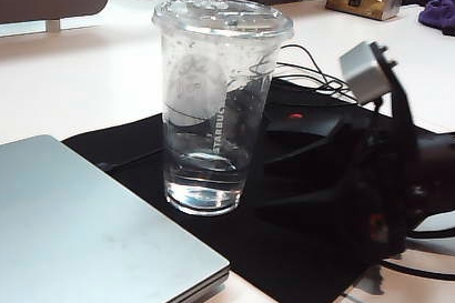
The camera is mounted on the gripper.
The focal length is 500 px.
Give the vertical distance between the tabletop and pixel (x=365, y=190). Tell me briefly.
Measured up from the tabletop, pixel (x=365, y=190) is at 2.5 inches.
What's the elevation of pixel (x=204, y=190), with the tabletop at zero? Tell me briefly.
Measured up from the tabletop, pixel (x=204, y=190) is at 1.2 inches.
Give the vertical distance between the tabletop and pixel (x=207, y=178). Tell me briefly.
Pixel (x=207, y=178) is 1.6 inches above the tabletop.
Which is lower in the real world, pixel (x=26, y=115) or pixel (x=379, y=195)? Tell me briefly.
Of pixel (x=26, y=115) and pixel (x=379, y=195), pixel (x=26, y=115) is lower.
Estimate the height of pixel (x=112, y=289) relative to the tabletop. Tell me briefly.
Measured up from the tabletop, pixel (x=112, y=289) is at 0.8 inches.
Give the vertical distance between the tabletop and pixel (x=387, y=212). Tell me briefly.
Measured up from the tabletop, pixel (x=387, y=212) is at 2.0 inches.
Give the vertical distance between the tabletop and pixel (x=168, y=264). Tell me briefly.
Measured up from the tabletop, pixel (x=168, y=264) is at 0.8 inches.
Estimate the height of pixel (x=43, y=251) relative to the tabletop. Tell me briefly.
Pixel (x=43, y=251) is 0.8 inches above the tabletop.
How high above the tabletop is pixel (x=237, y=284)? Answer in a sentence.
Relative to the tabletop, the height of pixel (x=237, y=284) is 0.0 inches.
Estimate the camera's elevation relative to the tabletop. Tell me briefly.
The camera is 8.9 inches above the tabletop.
